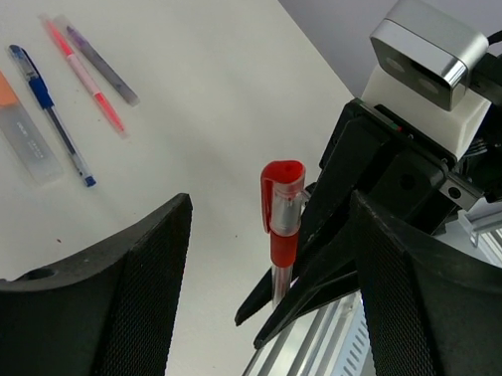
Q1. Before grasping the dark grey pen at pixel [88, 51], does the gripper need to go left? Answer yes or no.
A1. yes

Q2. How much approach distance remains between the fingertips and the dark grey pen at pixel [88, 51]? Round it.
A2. 26cm

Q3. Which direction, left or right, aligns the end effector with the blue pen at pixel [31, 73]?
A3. left

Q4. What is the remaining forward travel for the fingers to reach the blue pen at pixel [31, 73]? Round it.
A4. 21cm

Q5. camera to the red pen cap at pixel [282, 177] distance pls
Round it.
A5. 11cm

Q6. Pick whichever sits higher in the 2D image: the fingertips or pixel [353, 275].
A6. the fingertips

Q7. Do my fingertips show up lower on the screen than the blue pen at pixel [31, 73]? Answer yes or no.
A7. yes

